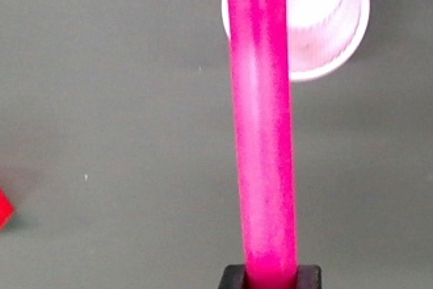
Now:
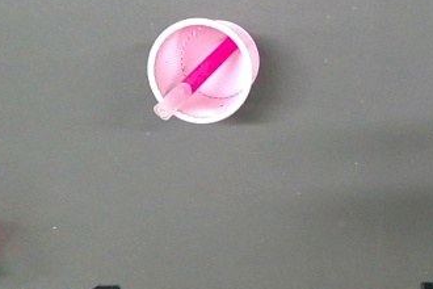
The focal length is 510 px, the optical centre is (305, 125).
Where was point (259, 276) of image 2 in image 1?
[328, 230]
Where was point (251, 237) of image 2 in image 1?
[322, 189]
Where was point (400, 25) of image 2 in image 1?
out of view
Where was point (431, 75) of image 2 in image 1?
out of view
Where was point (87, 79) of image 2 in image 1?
out of view
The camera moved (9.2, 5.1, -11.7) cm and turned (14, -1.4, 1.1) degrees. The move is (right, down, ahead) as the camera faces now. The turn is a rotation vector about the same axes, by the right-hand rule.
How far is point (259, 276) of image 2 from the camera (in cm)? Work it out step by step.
In image 1: (328, 230)
Lens distortion: small
Corrected for the turn = (328, 230) rotated by (-14, 1.4, -1.1) degrees = (347, 369)
Parallax in y = 369 - 276 = 93 px
Pixels from centre = 369 - 125 = 244 px
Depth = (focal length * move down - pixels from centre * move ahead) / parallax = (510 * 5.1 - 244 * (-11.7)) / 93 = (2601 - (-2854.8)) / 93 = 5455.8 / 93 = 58.7 cm
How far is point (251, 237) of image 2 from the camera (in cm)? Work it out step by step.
In image 1: (322, 189)
Lens distortion: small
Corrected for the turn = (322, 189) rotated by (-14, 1.4, -1.1) degrees = (339, 322)
Parallax in x = 339 - 251 = 88 px
Pixels from centre = 339 - 305 = 34 px
Depth = (focal length * move right - pixels from centre * move ahead) / parallax = (510 * 9.2 - 34 * (-11.7)) / 88 = (4692 - (-397.8)) / 88 = 5089.8 / 88 = 57.8 cm
